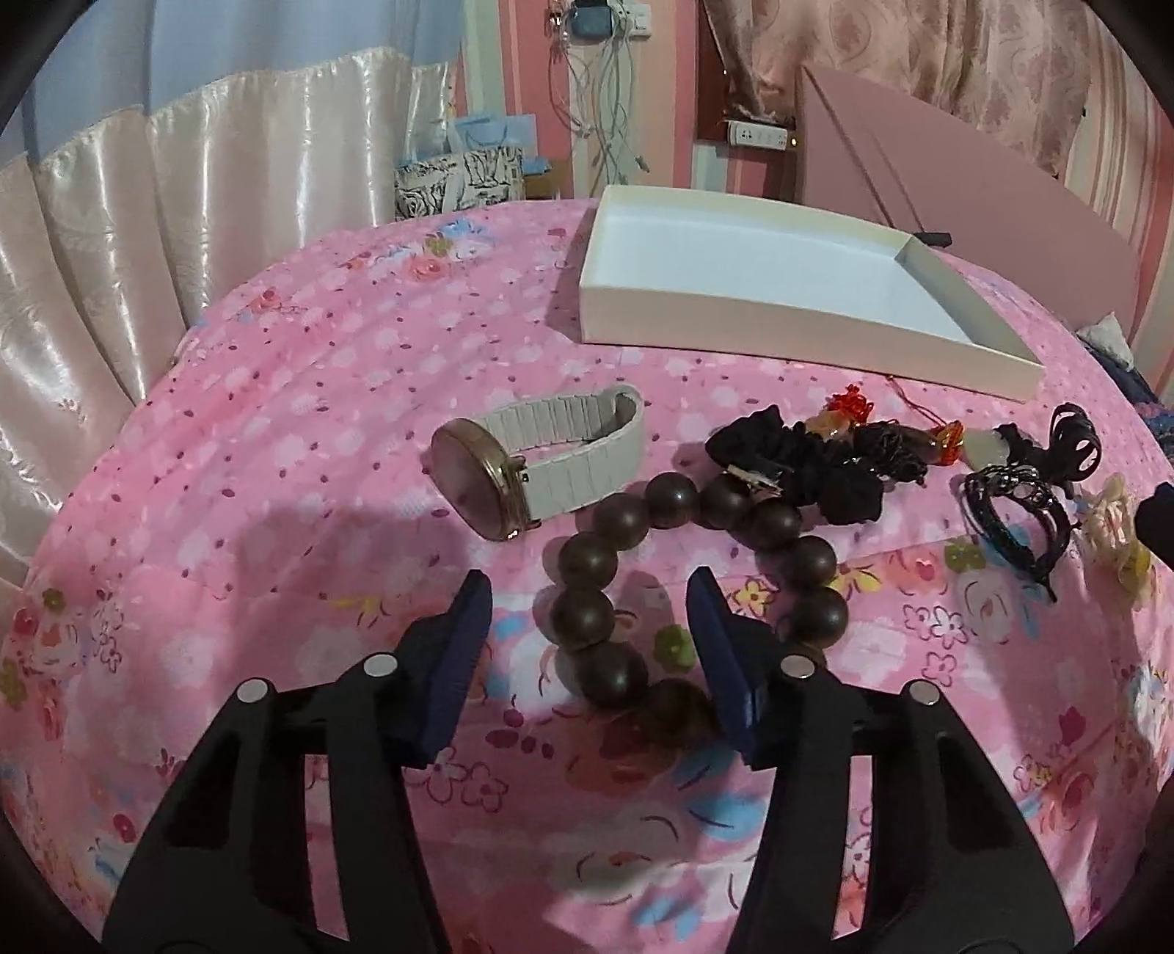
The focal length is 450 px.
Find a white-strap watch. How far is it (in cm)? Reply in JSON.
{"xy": [503, 494], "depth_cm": 13.4}
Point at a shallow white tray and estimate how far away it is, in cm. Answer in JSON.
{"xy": [695, 269], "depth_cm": 29.4}
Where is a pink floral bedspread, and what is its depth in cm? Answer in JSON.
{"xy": [263, 525], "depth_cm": 15.0}
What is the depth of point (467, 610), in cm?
9.7
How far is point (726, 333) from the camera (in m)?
0.214
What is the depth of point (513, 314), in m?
0.255
